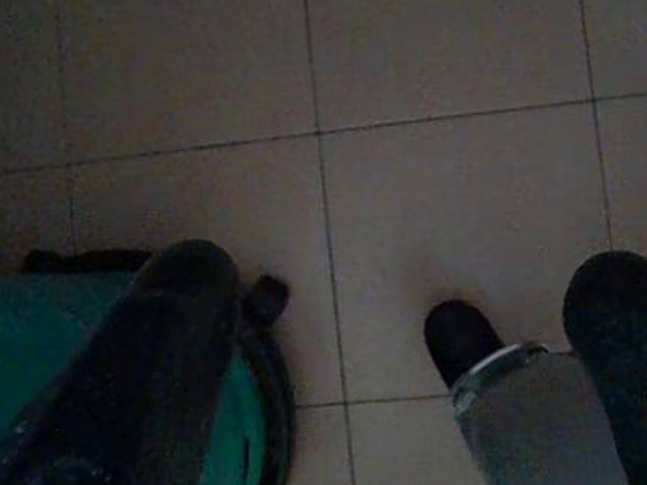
The camera sees the surface at (540, 260) at a depth of sixty-one centimetres.
Looking through the camera, the surface at (417, 200) is about sixty-three centimetres away.
The distance from the surface at (86, 33) to the surface at (263, 100) is twenty-two centimetres.
The surface at (632, 61) has a depth from the camera of sixty centimetres.
Relative to the camera, the surface at (62, 35) sits at a depth of sixty-nine centimetres.
In camera coordinates, the surface at (492, 118) has a depth of sixty-two centimetres.
